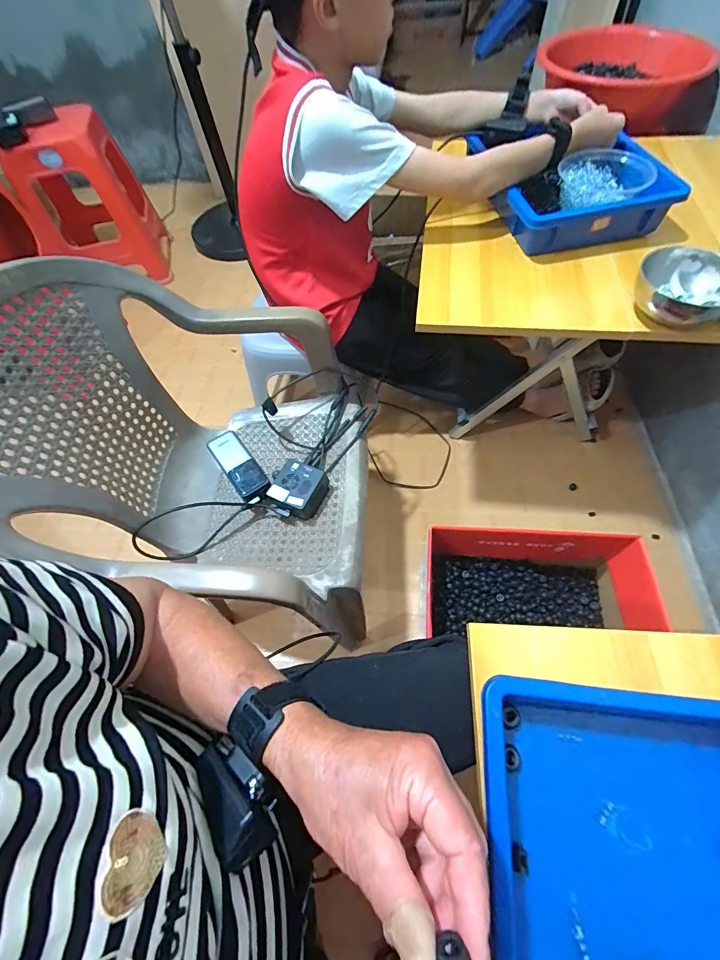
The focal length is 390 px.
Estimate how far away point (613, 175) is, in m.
0.585
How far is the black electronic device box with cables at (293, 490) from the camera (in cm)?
65.6
